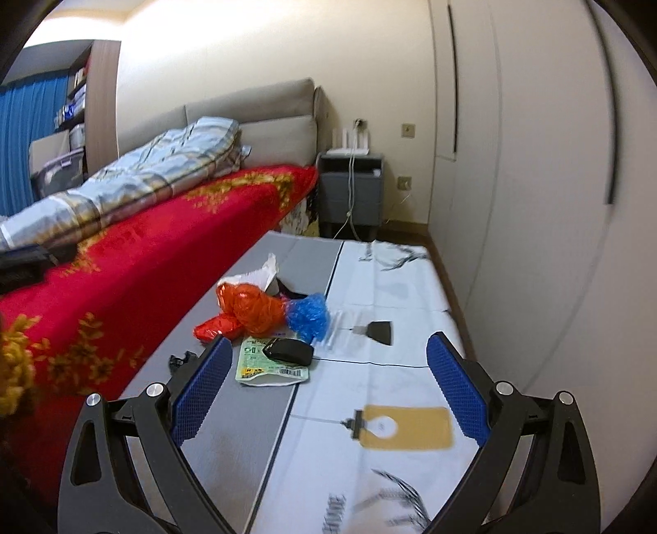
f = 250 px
true distance pixel <268, 399> to pixel <439, 194>: 1.34 metres
pixel <197, 397> depth from viewpoint: 0.07 metres
depth to pixel <212, 91>: 1.32 metres
Euclidean pixel <338, 117>–pixel <259, 348>: 1.46 metres
pixel <197, 397> → pixel <350, 378> length: 0.26 metres
